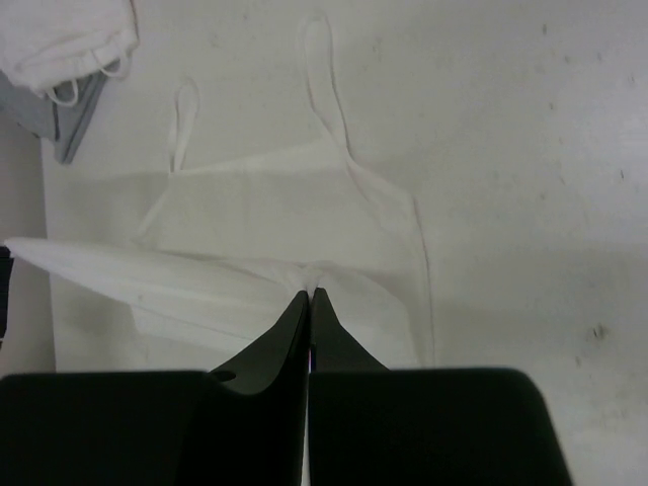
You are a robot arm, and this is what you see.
Could you estimate how far the surface at (629, 387) is from the camera? (in centimetres) Just the number.

19.5

which of the surface at (455, 309) and the surface at (314, 21) does the camera see from farther away

surface at (314, 21)

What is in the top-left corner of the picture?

It is a white cloth item with small loops, lying on top of something grey.

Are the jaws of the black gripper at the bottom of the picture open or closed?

Closed at the tips

As seen in the photo, which lies farther from the camera: the desk at (527, 152) or the surface at (289, 90)?

surface at (289, 90)

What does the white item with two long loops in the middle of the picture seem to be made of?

Thin cloth

